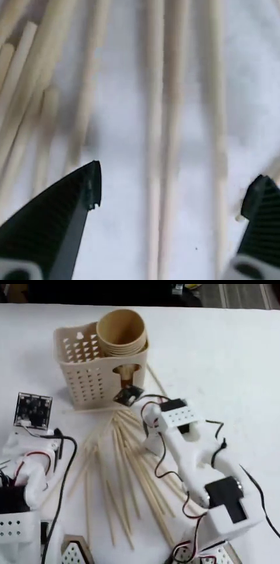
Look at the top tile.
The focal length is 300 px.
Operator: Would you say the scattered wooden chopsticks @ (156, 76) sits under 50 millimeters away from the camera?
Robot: no
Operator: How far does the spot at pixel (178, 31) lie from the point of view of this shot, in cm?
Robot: Its depth is about 11.1 centimeters.
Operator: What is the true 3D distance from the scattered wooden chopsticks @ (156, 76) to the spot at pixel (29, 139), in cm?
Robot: Just about 6.0 centimeters.
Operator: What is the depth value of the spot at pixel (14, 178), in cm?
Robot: The spot at pixel (14, 178) sits about 13.3 centimeters away.
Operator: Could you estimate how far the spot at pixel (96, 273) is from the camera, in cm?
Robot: The camera is 16.1 centimeters from the spot at pixel (96, 273).
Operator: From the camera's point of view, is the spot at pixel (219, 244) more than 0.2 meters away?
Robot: no
